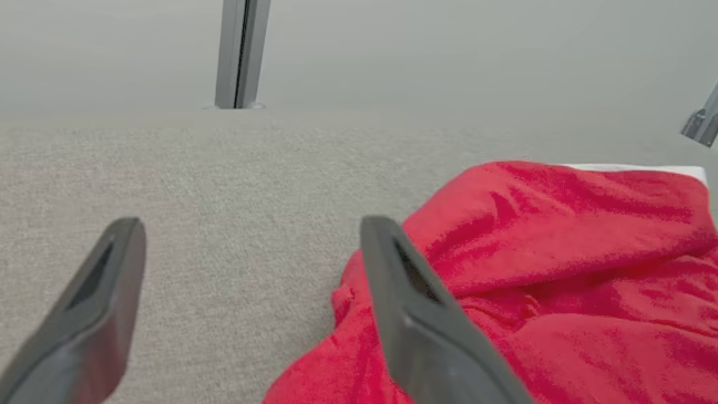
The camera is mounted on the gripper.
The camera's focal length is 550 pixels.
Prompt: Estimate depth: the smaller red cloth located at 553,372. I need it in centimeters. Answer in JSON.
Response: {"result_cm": 22}

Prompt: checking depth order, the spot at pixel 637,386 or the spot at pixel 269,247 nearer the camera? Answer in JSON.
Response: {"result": "spot at pixel 637,386"}

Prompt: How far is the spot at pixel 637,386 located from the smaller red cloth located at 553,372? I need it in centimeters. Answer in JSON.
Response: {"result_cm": 3}

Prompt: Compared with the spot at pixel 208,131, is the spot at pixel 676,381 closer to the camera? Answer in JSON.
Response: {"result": true}

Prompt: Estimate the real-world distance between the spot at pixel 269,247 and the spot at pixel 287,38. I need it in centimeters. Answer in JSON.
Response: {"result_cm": 43}

